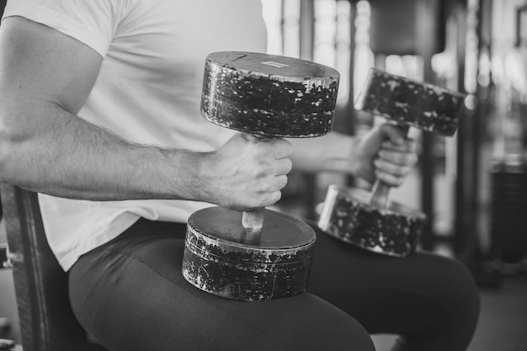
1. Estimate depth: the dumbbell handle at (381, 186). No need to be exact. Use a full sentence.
The dumbbell handle at (381, 186) sits 64in from the camera.
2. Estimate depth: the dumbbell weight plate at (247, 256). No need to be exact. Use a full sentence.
The dumbbell weight plate at (247, 256) sits 47in from the camera.
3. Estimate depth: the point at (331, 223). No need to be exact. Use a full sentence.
The point at (331, 223) sits 61in from the camera.
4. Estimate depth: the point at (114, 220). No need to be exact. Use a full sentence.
The point at (114, 220) sits 53in from the camera.
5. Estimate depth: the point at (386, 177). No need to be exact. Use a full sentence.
The point at (386, 177) sits 63in from the camera.
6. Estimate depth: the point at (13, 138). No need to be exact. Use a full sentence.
The point at (13, 138) sits 47in from the camera.
